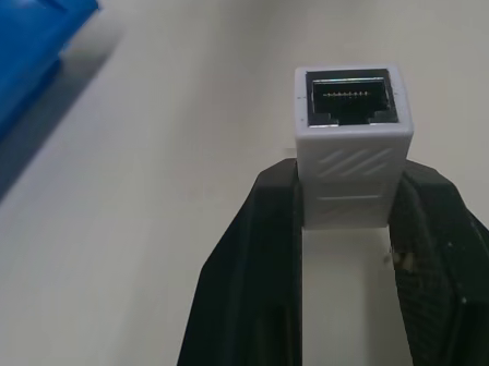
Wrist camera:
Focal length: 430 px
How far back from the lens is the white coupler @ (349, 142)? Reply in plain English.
From where the picture was taken, the white coupler @ (349, 142) is about 7.7 centimeters away.
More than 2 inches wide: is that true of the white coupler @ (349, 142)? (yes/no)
no
